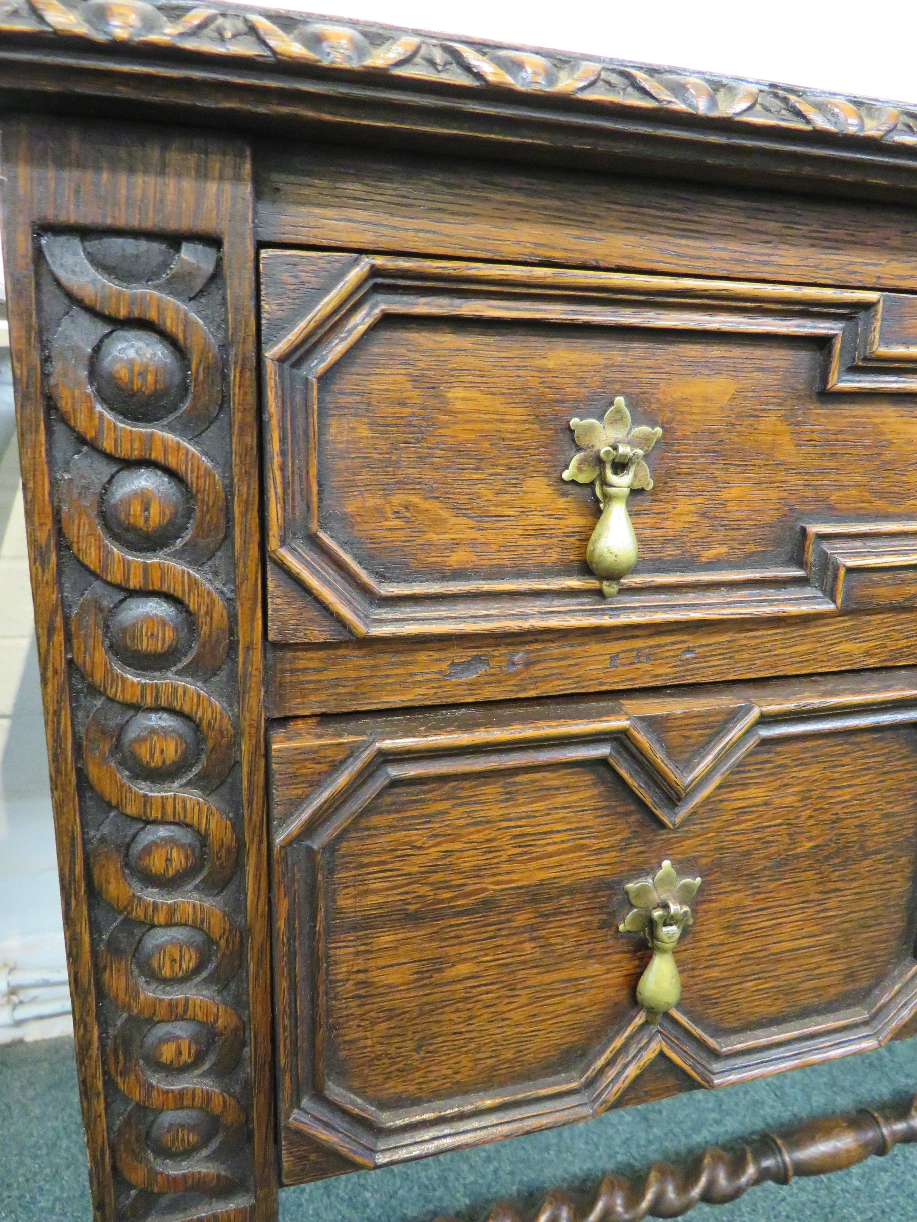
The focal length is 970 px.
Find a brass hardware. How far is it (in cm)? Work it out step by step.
Pixel: (611, 488)
Endpoints: (609, 598), (619, 395)
Apparent size = sqrt((619 - 609)**2 + (598 - 395)**2) = 203 px
True size ~ 6.5 cm
Distance = focal length * true size / apparent size = 970 * 6.5 / 203 = 31.1 cm
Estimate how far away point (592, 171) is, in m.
0.292
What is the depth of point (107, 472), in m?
0.277
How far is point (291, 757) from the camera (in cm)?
30.5
